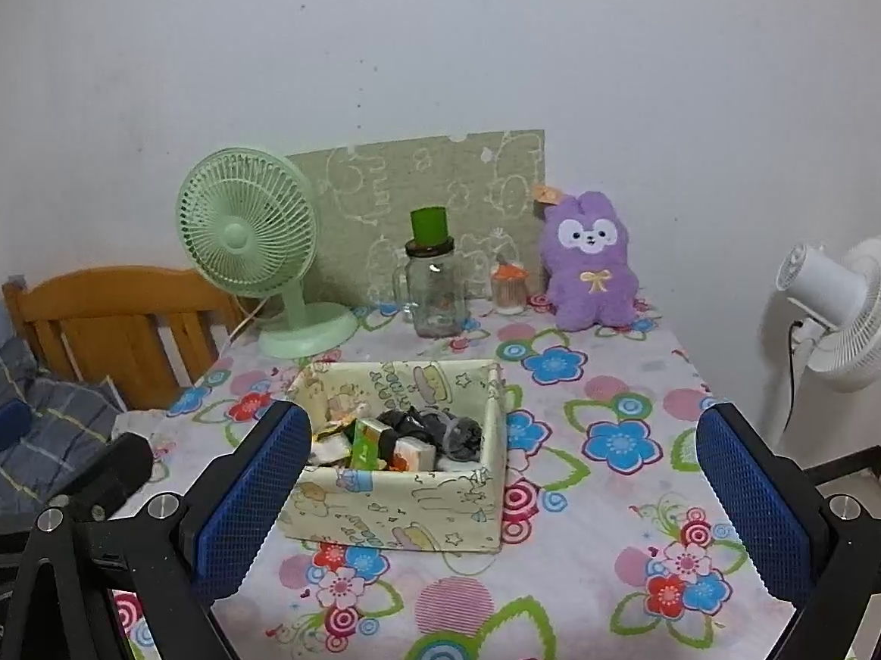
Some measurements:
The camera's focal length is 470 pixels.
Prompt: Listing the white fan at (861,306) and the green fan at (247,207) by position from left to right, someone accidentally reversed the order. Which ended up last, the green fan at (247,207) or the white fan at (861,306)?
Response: The green fan

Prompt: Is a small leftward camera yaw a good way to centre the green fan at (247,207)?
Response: Yes

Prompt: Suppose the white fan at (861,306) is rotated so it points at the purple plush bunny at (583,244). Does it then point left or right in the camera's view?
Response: Left

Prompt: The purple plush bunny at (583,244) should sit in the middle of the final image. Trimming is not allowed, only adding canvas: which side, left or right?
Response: Right

